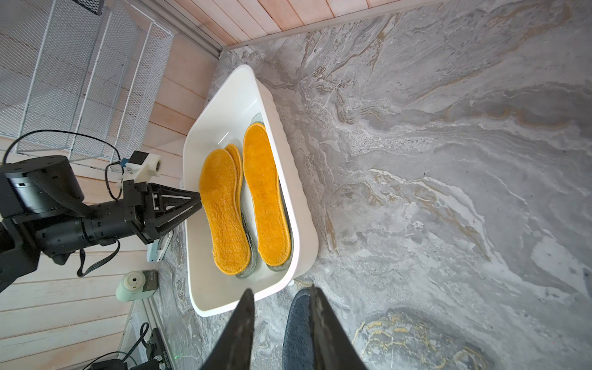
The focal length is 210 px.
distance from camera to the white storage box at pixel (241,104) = 42.4 cm.
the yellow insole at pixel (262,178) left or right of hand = Left.
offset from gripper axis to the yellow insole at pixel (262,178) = 3.9 cm to the left, 5.7 cm down.
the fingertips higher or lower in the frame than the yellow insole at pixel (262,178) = Lower.
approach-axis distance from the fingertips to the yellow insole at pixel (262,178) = 24.3 cm.
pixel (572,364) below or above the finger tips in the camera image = Below.
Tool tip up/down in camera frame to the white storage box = Up.
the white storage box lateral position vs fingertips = 9.1 cm to the left.
